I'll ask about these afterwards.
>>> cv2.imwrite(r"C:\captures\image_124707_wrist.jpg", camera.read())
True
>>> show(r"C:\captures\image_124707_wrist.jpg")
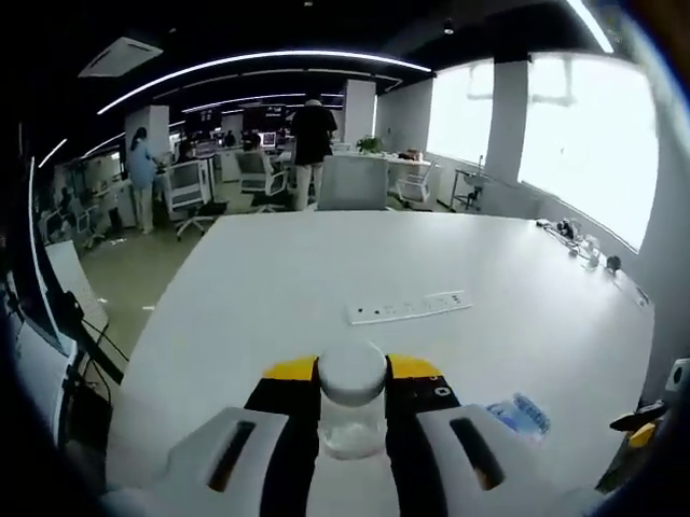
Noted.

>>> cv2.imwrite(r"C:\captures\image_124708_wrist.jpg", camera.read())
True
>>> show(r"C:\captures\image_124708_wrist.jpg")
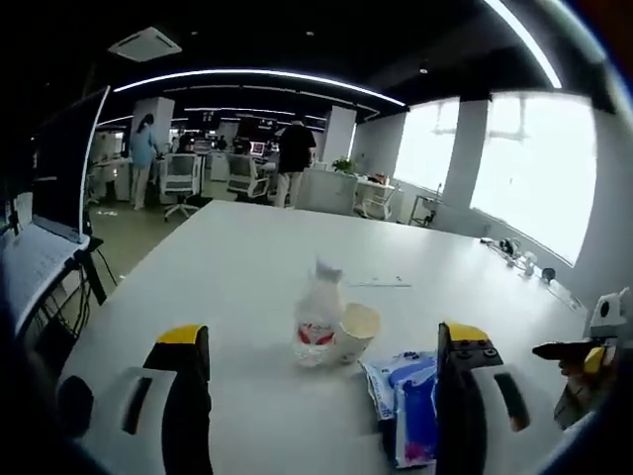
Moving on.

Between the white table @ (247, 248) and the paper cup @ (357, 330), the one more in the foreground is the paper cup.
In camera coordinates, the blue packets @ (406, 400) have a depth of 0.6 feet.
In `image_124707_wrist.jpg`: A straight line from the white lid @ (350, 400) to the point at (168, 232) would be 11.4 feet long.
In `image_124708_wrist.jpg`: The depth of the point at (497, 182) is 6.2 feet.
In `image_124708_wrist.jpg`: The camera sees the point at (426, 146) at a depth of 11.0 feet.
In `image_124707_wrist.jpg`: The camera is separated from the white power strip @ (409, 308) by 1.5 feet.
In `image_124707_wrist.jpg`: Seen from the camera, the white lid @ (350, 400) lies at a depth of 0.3 feet.
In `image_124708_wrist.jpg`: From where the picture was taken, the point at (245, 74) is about 11.4 feet away.
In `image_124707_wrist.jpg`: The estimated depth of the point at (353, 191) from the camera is 5.1 feet.
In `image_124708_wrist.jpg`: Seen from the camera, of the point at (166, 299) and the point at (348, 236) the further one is the point at (348, 236).
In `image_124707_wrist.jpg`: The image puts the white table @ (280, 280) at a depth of 1.7 feet.
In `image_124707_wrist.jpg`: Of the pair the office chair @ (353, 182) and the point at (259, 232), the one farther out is the office chair @ (353, 182).
